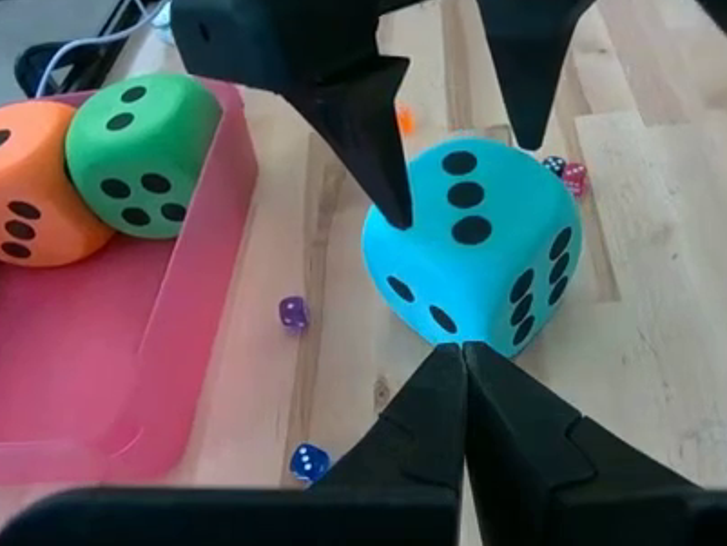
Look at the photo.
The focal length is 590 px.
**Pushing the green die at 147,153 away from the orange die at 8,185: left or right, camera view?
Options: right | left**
right

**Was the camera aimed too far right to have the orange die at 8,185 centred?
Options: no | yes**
yes

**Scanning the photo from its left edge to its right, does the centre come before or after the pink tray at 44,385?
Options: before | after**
after

